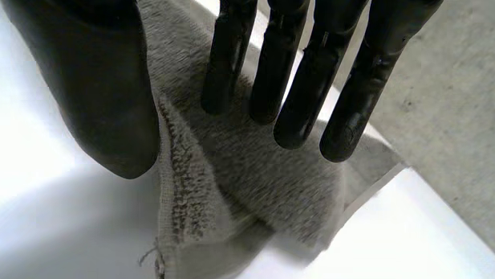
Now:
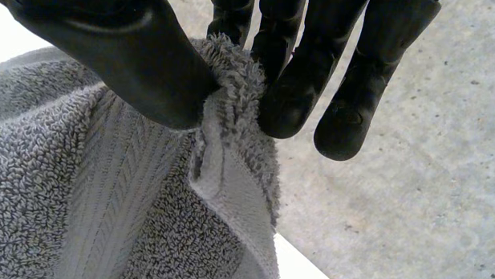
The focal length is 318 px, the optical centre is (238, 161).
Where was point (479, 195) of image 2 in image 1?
out of view
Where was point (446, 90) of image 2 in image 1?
out of view
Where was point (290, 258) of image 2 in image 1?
[430, 198]
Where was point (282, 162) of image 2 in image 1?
[437, 92]
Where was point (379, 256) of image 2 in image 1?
out of view
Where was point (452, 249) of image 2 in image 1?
out of view
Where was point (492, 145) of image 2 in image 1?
out of view
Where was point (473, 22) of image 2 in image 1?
out of view
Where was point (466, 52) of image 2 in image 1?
out of view
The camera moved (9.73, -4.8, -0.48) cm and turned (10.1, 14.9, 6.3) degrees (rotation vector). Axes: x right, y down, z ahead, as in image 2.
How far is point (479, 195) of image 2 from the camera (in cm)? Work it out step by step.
Same point in image 1: out of view, so can't triangulate
Estimated depth ~ 55.0 cm
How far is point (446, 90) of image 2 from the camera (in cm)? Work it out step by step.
Same point in image 1: out of view, so can't triangulate
Estimated depth ~ 55.6 cm
